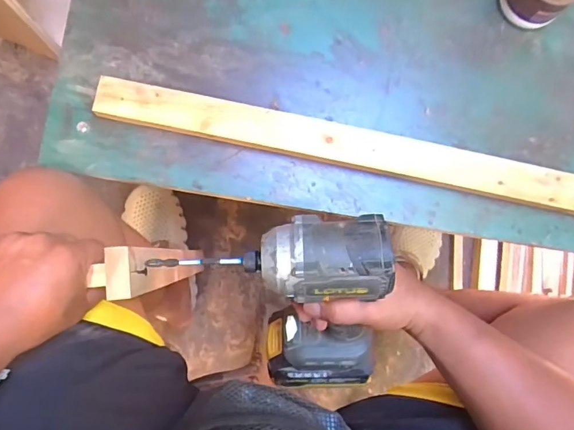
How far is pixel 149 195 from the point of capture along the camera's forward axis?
0.890m

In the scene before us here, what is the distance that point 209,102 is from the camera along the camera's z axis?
482 millimetres

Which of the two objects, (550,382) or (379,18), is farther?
(379,18)

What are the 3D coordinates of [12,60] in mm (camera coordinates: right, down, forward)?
(-581, -328, 939)

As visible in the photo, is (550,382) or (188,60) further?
(188,60)

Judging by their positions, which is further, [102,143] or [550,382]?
[102,143]

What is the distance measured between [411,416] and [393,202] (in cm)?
22.1

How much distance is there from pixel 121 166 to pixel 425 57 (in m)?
0.368

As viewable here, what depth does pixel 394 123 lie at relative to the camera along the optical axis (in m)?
0.516

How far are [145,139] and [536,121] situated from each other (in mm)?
450

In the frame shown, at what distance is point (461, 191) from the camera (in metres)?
0.509

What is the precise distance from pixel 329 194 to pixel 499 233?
0.675 ft

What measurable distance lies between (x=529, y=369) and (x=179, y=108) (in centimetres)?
40.6

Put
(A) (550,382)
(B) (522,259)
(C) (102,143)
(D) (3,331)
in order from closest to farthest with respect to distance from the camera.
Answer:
(D) (3,331), (A) (550,382), (C) (102,143), (B) (522,259)

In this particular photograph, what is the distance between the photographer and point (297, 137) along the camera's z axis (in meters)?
0.484

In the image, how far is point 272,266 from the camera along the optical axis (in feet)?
1.106

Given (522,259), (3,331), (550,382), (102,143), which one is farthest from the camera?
(522,259)

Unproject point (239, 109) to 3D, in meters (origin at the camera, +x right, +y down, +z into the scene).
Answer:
(-0.051, -0.114, 0.483)

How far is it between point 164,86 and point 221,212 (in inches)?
19.08

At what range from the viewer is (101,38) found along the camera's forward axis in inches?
19.55

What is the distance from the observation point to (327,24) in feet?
1.710

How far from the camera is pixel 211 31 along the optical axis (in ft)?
1.664

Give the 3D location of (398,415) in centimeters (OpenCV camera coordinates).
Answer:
(10.7, 19.4, 42.7)
